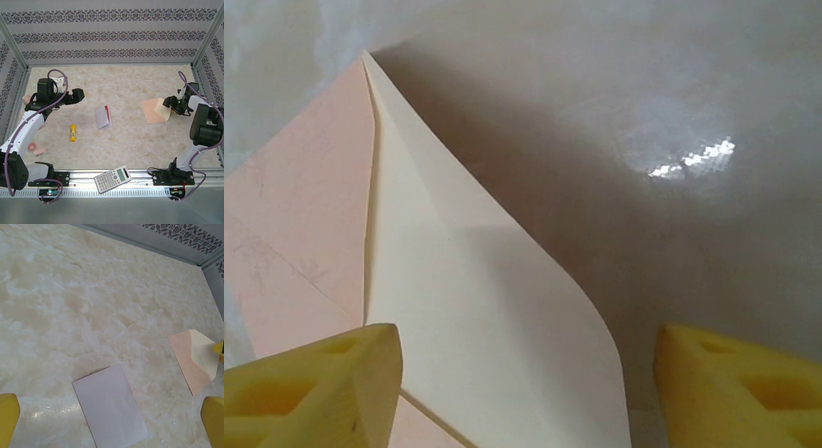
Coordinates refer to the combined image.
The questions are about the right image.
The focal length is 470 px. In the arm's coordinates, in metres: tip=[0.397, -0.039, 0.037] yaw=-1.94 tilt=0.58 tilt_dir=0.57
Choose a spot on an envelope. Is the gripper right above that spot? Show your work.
Envelope: pixel (287, 225)
Going straight down, the gripper lands at: (577, 300)
Error right in the picture: about -0.108 m
Error up in the picture: about 0.008 m
Picture right, in the arm's axes = (cos(yaw), sin(yaw)) = (cos(-1.94), sin(-1.94)) = (-0.361, -0.933)
Picture up, in the arm's axes = (-sin(yaw), cos(yaw)) = (0.933, -0.361)
Move = error right * picture right + error up * picture up = -0.108 * (-0.361, -0.933) + 0.008 * (0.933, -0.361) = (0.046, 0.098) m
Target = tip + move = (0.397, -0.039) + (0.046, 0.098) = (0.443, 0.059) m
Length of the move = sqrt(0.046^2 + 0.098^2) = 0.108 m
Lined up (within 0.02 m)? 0.108 >= 0.02, so no
